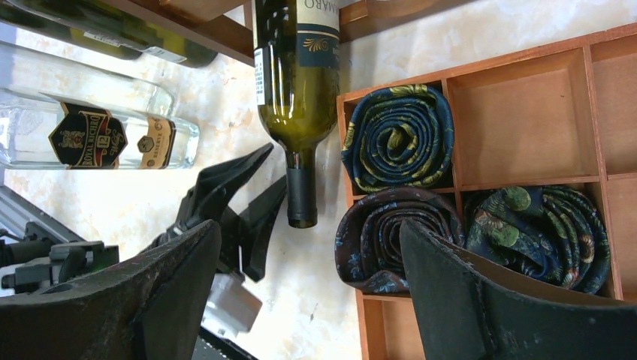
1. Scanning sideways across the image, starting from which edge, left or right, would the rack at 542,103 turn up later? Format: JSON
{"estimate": "left"}
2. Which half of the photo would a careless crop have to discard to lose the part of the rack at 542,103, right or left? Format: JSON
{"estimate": "right"}
